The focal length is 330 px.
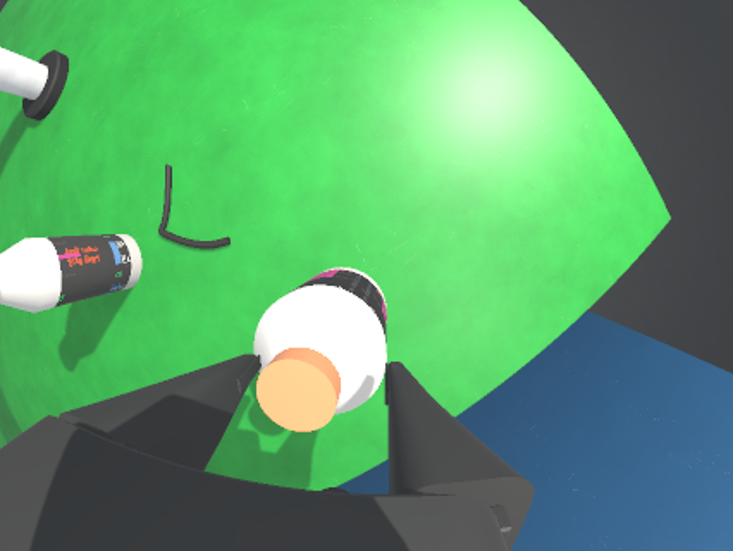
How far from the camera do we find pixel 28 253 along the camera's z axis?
0.135 meters

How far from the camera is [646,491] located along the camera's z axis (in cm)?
21.8

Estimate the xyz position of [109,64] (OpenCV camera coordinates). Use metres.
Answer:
(-0.280, -0.216, 0.230)

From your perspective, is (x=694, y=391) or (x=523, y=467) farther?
(x=523, y=467)

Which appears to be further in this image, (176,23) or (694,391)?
(694,391)

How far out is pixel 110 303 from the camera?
261 mm

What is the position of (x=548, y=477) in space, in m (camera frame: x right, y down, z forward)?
(0.241, 0.281, 0.350)

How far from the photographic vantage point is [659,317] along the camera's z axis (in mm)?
917

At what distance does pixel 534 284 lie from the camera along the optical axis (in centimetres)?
23.4

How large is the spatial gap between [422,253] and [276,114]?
0.506ft

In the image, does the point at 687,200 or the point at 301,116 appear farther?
the point at 687,200

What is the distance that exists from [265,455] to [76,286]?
0.213m

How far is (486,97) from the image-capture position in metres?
0.217

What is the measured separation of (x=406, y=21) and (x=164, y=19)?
24.3cm

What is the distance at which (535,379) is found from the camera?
1.823ft

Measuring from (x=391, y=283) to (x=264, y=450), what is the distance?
193 millimetres

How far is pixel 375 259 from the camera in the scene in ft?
0.784
